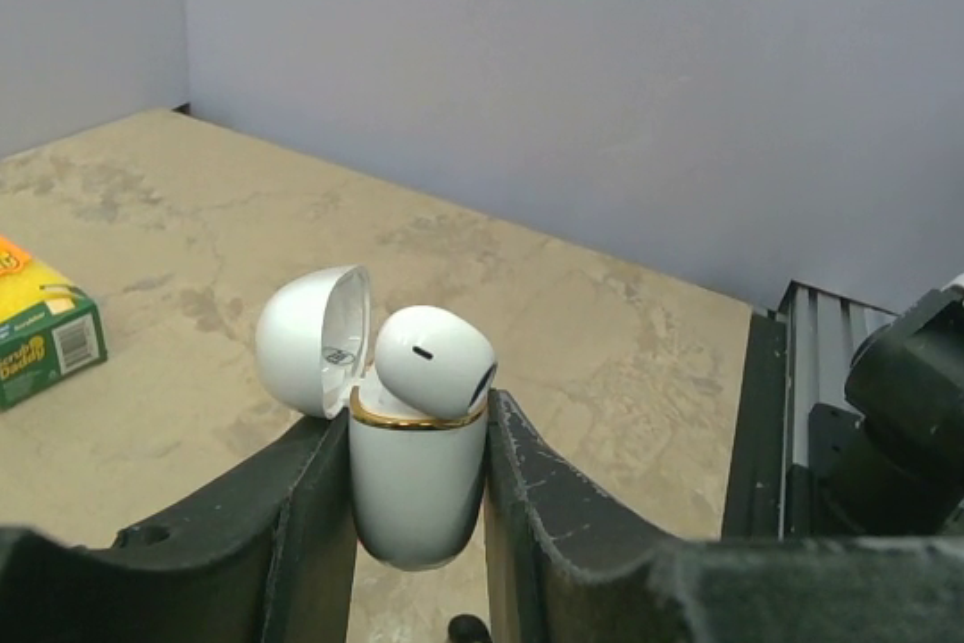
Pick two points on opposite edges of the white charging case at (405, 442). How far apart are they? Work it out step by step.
Real size ≈ 5.0 cm
Edges: (302, 277), (467, 542)
Size in pixels = √((467 − 302)² + (542 − 277)²) = 312 px
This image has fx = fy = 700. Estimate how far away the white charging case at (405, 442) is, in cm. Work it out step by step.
Distance = focal length × real size / size in pixels = 700 × 5.0 / 312 = 11.2 cm
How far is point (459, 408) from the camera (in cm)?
10.3
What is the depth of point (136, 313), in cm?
50.3
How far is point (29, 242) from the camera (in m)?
0.557
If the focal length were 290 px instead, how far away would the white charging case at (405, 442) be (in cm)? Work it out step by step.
Distance = focal length × real size / size in pixels = 290 × 5.0 / 312 = 4.6 cm
